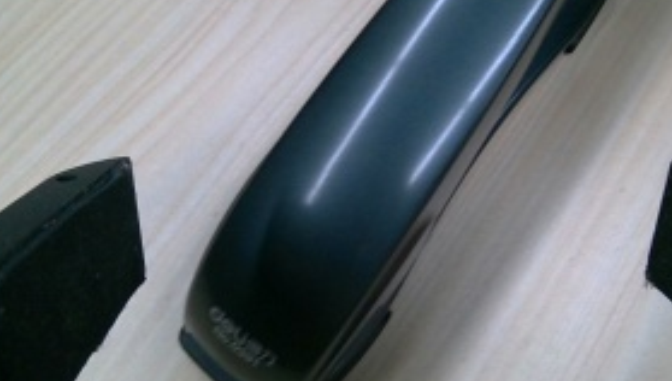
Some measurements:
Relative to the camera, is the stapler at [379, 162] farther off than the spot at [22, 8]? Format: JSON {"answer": false}
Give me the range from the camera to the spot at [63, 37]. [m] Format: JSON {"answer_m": 0.216}
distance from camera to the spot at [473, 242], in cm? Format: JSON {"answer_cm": 18.5}
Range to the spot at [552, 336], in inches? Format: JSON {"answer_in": 6.9}
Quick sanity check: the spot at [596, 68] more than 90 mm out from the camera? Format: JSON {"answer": true}
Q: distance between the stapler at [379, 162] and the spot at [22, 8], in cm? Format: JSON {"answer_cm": 19.0}
